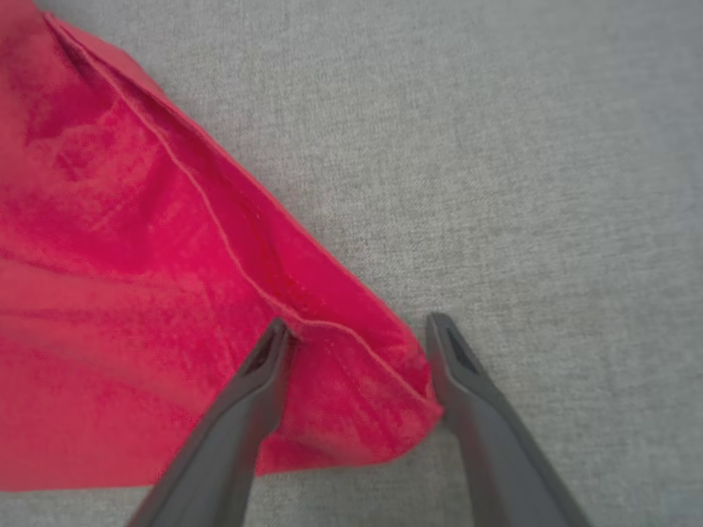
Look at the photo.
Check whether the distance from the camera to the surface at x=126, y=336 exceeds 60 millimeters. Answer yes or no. Yes
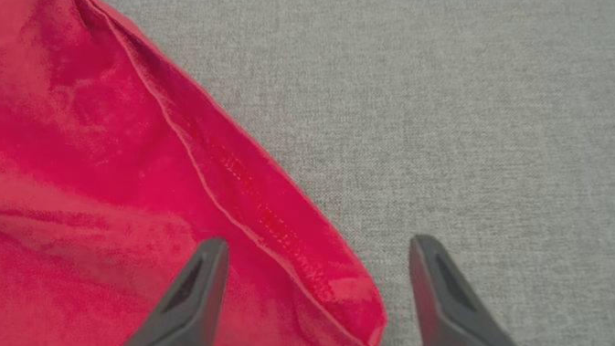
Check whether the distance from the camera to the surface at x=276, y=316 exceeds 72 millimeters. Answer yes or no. Yes
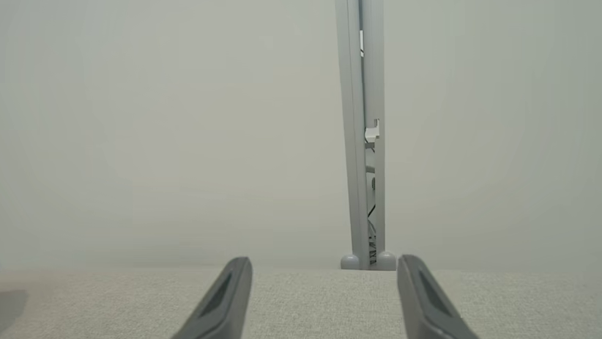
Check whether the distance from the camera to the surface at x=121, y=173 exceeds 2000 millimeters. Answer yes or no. No
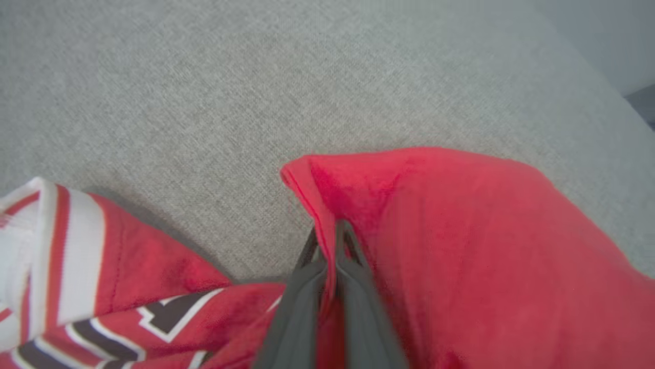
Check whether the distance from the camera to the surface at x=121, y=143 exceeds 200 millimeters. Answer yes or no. No
